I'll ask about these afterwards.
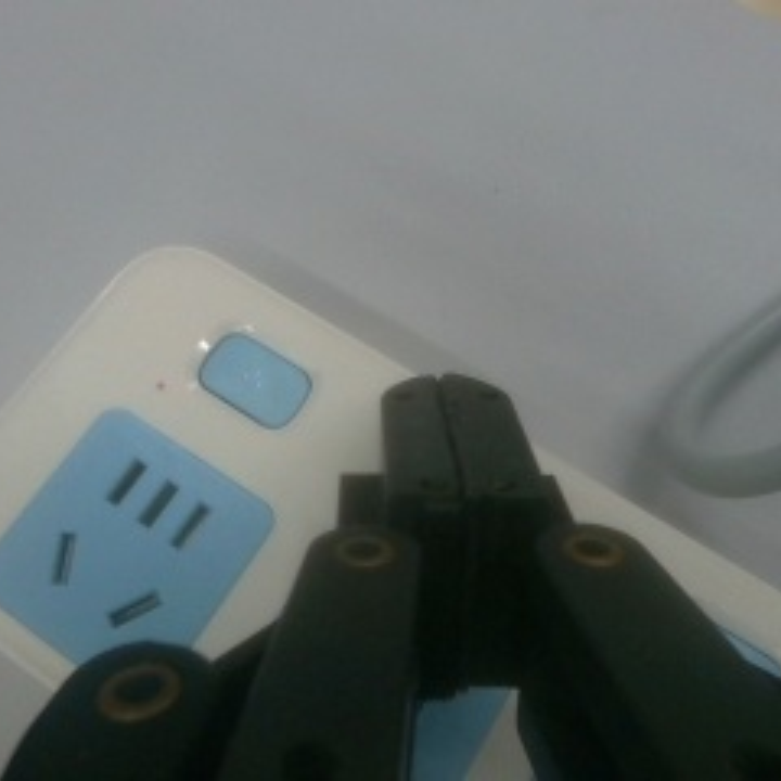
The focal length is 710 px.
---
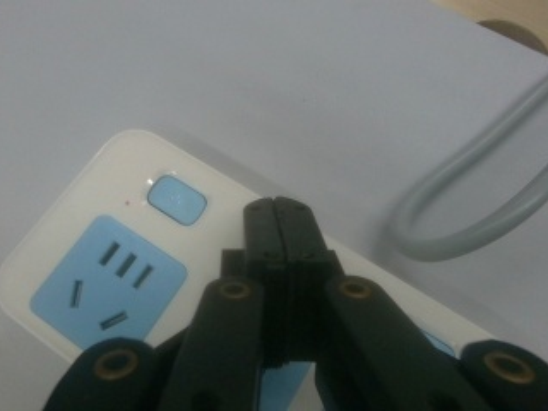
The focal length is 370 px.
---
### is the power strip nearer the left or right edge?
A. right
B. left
B.

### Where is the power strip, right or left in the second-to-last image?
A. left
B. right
A.

